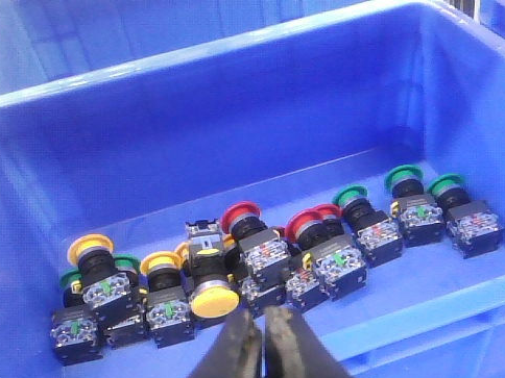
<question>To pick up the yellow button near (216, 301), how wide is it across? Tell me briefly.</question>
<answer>Maybe 38 mm.</answer>
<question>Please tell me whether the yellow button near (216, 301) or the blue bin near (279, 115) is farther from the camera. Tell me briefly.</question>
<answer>Farther: the blue bin</answer>
